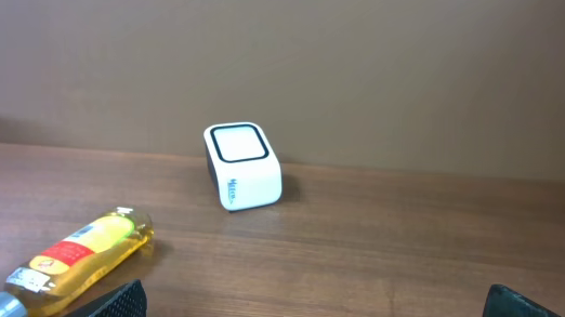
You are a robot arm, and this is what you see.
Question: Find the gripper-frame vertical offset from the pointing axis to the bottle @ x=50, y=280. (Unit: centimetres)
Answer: 13.8 down

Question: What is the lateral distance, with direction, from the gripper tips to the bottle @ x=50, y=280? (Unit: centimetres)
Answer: 22.9 to the left

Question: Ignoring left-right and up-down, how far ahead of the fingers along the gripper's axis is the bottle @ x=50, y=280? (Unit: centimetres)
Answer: 16.0

